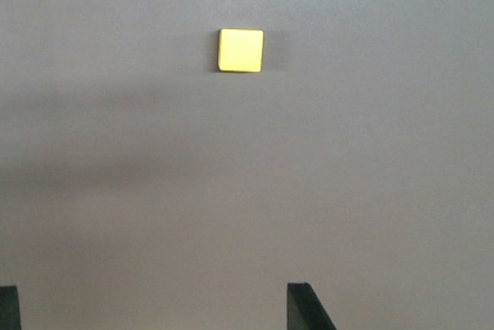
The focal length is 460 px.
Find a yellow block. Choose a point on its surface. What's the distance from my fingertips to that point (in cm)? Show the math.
Where the fingertips would meet: pixel (153, 291), depth ≈ 16.4 cm
Yellow block: pixel (242, 45), depth ≈ 55.6 cm
Ahead = object depth - fingertip depth = 55.6 - 16.4 = 39.2 cm
Right of the fingertips ≈ 8.2 cm
Down from the fingertips ≈ -15.9 cm
Total distance = √(ahead² + right² + down²) = √(39.2² + 8.2² + (-15.9)²) = 43.1 cm
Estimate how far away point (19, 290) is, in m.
0.683
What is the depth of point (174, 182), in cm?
63.8
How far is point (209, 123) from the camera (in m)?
0.618
